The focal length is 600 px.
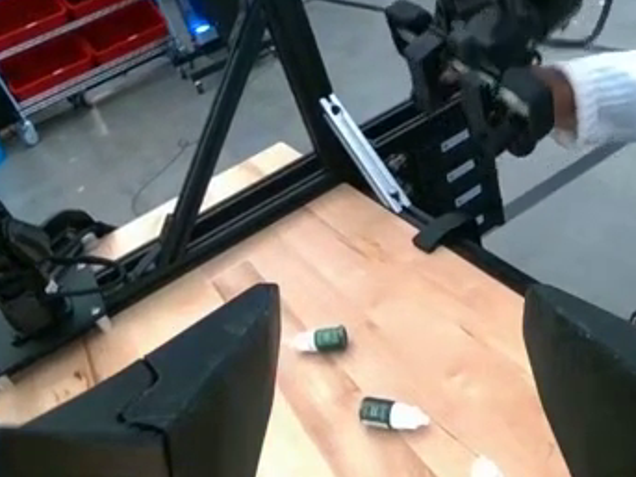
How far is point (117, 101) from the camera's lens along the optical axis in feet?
13.847

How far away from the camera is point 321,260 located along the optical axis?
24.03 inches

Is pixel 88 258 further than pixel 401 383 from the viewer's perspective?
Yes

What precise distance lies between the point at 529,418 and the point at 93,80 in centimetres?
434.5

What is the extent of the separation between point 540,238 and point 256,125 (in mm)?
1785

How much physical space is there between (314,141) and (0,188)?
11.032 ft

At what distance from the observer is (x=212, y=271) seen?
0.655 metres

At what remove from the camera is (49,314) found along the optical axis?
61.9cm

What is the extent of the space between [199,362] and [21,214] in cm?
339.6

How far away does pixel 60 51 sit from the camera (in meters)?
4.086

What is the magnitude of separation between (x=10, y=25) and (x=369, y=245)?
13.536 ft

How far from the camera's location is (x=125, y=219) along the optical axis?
8.971 ft

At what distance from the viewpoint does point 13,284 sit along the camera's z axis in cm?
59.1

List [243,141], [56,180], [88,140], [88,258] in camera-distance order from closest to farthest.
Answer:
[88,258], [243,141], [56,180], [88,140]

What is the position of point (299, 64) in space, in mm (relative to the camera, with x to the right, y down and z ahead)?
(-19, -186, 633)

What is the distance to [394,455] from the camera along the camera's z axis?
40.8cm

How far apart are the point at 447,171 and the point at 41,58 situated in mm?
4013

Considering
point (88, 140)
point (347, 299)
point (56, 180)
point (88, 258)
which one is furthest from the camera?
point (88, 140)

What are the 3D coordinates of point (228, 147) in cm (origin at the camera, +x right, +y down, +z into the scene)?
(-44.3, -45.9, 303.3)

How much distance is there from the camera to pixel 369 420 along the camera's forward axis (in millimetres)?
423

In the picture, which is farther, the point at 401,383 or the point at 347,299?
the point at 347,299

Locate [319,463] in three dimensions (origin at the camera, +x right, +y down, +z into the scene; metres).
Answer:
(0.002, 0.155, 0.424)

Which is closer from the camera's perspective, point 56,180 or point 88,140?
point 56,180
